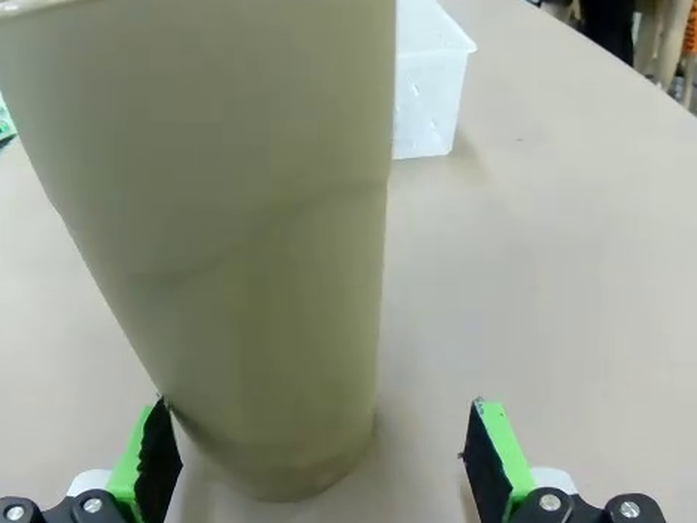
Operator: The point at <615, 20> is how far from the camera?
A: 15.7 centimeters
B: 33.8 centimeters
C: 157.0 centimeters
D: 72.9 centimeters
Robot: C
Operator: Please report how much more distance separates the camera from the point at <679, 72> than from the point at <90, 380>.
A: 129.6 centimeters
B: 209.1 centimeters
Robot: B
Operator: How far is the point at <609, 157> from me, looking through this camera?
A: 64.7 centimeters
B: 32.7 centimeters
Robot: B
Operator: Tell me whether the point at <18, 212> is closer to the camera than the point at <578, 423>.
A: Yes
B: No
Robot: B
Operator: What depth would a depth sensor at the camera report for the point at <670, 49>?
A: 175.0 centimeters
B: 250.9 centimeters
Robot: A
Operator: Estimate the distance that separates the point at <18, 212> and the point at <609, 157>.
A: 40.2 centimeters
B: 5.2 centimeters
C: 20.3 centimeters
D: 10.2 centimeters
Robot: A
